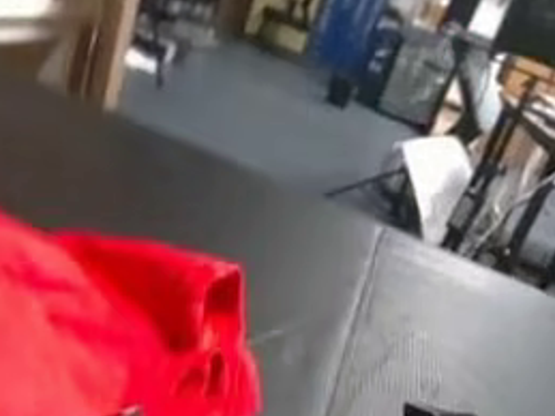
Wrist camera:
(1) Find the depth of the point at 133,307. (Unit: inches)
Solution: 9.6 in.
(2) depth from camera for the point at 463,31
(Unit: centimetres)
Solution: Roughly 290.5 cm from the viewpoint.
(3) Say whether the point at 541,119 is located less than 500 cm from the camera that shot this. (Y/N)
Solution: Y
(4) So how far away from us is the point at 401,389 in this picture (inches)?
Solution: The camera is 13.5 in from the point at 401,389.
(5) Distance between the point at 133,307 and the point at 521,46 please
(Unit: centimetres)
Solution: Estimated: 206.8 cm.
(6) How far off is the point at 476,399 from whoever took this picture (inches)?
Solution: I'd estimate 14.1 in.
